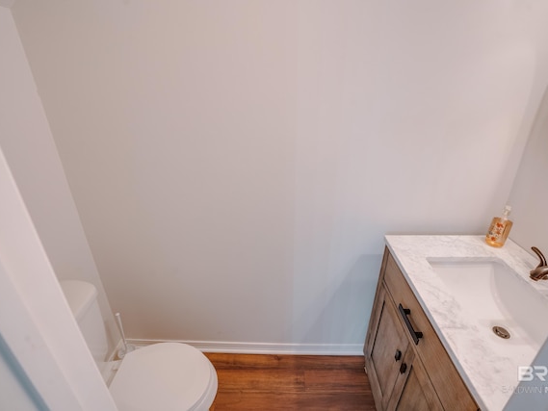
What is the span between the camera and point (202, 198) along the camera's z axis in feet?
4.34

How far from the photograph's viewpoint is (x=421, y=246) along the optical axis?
123 cm

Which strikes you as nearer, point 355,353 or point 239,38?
point 239,38

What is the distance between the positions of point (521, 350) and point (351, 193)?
0.81m

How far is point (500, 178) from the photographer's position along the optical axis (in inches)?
49.6

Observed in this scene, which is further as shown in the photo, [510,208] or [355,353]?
[355,353]

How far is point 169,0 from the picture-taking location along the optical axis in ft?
3.28

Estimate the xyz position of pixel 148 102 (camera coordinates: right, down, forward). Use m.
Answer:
(-0.52, -0.43, 1.15)

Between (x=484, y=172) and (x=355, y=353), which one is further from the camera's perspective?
(x=355, y=353)

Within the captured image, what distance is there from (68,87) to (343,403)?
1995mm

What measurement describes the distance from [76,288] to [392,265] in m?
1.37

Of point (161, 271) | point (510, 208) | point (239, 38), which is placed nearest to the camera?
point (239, 38)

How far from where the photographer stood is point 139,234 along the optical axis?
4.63 ft

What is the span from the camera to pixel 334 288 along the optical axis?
4.99 ft

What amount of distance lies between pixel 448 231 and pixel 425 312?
611 mm

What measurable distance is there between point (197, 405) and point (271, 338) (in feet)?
2.26

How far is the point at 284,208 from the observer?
133 cm

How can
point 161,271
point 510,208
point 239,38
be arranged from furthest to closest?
point 161,271 → point 510,208 → point 239,38

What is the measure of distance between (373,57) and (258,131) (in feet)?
1.76

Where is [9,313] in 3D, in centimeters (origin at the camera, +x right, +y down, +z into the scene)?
(-29, 12, 30)

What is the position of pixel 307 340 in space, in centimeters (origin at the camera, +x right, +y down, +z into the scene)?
(21, 83, 169)

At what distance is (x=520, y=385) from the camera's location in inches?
16.5

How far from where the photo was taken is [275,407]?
1.46 meters
